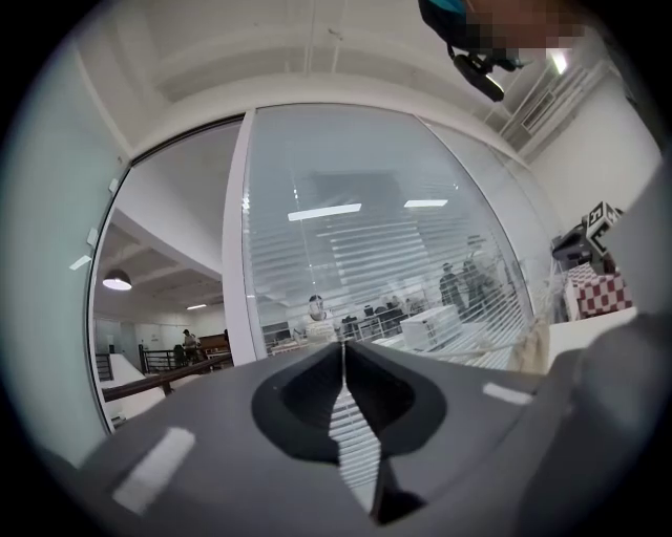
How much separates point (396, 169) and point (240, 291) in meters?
0.68

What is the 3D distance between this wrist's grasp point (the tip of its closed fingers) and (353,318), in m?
0.27

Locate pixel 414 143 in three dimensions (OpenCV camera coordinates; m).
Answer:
(0.398, -0.651, 0.661)

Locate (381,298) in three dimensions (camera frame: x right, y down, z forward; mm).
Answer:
(111, 82, 394)

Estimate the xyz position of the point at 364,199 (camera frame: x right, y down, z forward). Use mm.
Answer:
(85, -216, 484)

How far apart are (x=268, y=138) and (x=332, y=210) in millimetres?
465

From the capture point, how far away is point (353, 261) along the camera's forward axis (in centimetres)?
41.5

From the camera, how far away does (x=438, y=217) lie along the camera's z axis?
1.678 feet

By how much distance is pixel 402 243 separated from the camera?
17.88 inches

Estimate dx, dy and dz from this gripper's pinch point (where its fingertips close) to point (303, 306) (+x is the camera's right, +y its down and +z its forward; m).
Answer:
(-0.089, 0.041, 0.248)

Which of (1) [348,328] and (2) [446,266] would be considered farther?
(2) [446,266]

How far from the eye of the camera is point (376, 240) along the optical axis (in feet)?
1.46

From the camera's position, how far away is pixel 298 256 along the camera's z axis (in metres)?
0.39

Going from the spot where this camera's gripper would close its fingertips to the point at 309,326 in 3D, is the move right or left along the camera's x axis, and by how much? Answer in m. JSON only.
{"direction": "left", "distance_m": 0.075}

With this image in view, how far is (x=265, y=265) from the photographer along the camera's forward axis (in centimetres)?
36.5

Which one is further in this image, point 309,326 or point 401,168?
point 401,168

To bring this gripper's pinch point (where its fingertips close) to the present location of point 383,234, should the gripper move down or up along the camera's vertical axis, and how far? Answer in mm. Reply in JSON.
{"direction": "up", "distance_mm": 149}

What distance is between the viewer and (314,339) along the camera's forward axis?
337 millimetres

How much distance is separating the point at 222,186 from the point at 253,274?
9.399ft

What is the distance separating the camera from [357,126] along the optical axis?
0.64 metres

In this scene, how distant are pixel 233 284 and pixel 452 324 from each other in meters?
0.59

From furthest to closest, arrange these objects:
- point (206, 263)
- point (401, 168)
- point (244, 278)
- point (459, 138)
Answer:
point (206, 263) → point (459, 138) → point (401, 168) → point (244, 278)

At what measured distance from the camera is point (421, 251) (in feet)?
1.50

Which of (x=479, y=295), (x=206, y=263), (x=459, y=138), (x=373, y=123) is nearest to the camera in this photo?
(x=479, y=295)

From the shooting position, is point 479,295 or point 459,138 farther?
point 459,138

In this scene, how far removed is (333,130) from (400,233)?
0.58m

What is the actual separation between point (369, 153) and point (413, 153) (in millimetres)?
247
